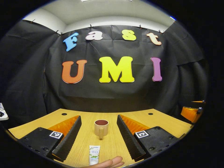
What's the distance from my viewpoint to the spot at pixel (100, 49)? Report lengths in inches. 28.8 in
Between the spot at pixel (67, 106) and the cup located at (101, 128), what's the distance? Report lengths in inches. 22.2 in
Please compute the straight-line distance between the spot at pixel (118, 106) and the spot at pixel (100, 49). Report lengths in inches. 27.8 in
Quick check: how far is the spot at pixel (131, 86) from the spot at pixel (41, 52)? Report lengths in inches. 45.1 in
how far past the cup located at (101, 128) is the spot at pixel (118, 106), depth-wise
Report lengths in inches. 16.2 in
